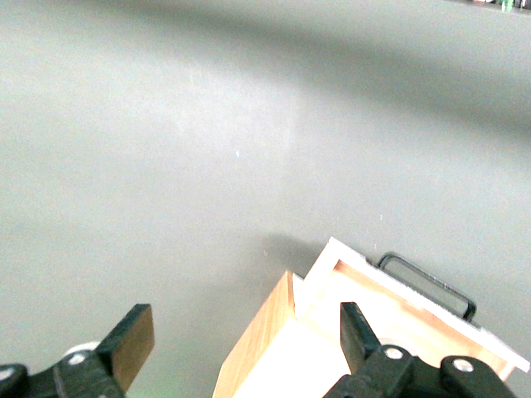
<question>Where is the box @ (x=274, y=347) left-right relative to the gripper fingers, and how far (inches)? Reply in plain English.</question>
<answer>Roughly 0.7 inches to the right for the box @ (x=274, y=347).</answer>
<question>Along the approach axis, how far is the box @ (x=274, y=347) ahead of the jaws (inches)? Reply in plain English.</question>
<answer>About 10.7 inches, forward only.</answer>
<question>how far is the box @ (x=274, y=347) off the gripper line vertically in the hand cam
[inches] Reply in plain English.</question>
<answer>Offset is 6.5 inches down.</answer>
